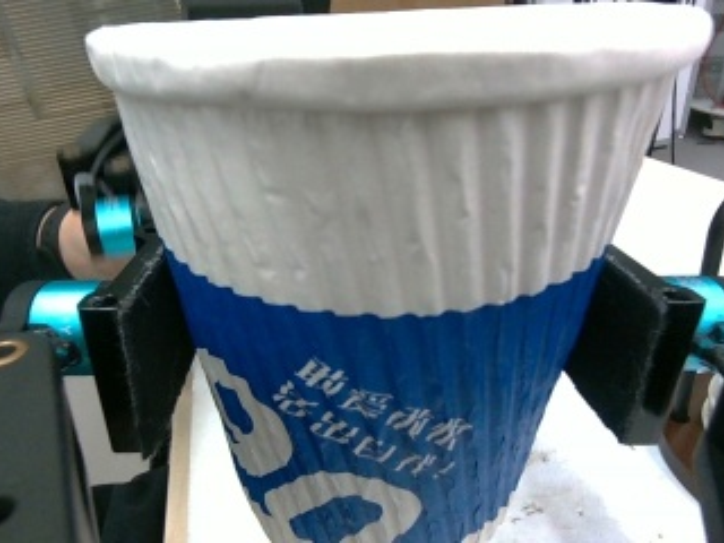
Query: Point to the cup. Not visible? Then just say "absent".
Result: (x=392, y=227)
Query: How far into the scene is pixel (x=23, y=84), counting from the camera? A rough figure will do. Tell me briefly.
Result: 1925 mm from the camera.
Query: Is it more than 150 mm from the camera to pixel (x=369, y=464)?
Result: No.
